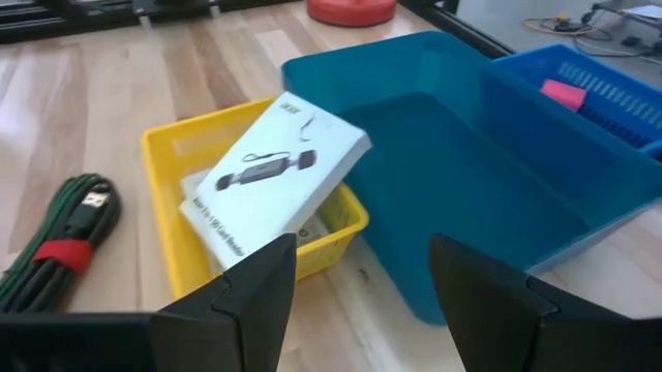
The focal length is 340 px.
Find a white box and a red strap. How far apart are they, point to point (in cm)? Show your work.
White box: at (286, 164), depth ≈ 22.1 cm
Red strap: at (69, 252), depth ≈ 22.6 cm
Offset across the image ≈ 15.9 cm
Depth offset = 22.6 - 22.1 = 0.5 cm
Straight-line distance = √(offset across the image² + depth offset²) = √(15.9² + 0.5²) = 15.9 cm
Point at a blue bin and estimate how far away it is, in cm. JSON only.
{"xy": [490, 169], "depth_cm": 31.3}
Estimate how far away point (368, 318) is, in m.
0.219
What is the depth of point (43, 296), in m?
0.206
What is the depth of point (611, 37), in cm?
252.1
